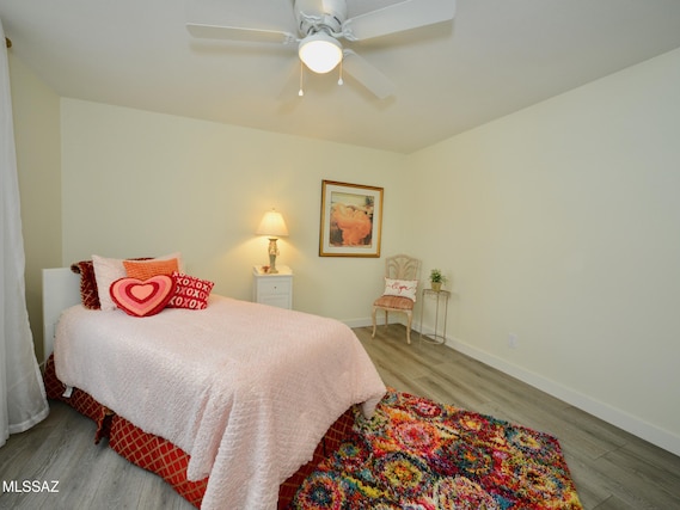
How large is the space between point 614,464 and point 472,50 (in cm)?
250

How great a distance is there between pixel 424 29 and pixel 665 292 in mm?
2125

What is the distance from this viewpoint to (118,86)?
2.29 m

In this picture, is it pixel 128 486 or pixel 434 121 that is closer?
pixel 128 486

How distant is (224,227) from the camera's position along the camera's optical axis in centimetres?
312

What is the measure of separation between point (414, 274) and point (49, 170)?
12.3 feet

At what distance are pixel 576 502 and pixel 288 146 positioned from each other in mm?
3532

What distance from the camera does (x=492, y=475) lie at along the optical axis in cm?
147

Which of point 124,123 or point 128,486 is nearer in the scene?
point 128,486

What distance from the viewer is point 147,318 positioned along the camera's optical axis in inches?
68.6

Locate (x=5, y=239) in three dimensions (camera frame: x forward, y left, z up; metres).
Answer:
(1.62, 1.89, 0.09)

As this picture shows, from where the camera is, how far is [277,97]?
7.95 ft

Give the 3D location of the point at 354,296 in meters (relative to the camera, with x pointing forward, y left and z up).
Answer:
(3.83, -0.19, -0.55)

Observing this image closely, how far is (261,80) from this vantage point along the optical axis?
2163mm

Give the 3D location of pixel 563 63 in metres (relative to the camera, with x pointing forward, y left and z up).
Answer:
(1.89, -1.44, 1.24)

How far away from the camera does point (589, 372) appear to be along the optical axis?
83.0 inches

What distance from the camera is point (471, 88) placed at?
2210 mm

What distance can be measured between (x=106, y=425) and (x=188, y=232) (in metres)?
1.84

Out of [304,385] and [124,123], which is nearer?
[304,385]

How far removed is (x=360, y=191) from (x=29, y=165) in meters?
3.01

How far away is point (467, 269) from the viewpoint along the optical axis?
308 cm

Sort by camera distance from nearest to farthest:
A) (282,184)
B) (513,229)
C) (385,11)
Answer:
(385,11) < (513,229) < (282,184)

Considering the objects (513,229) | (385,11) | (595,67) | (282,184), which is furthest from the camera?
(282,184)
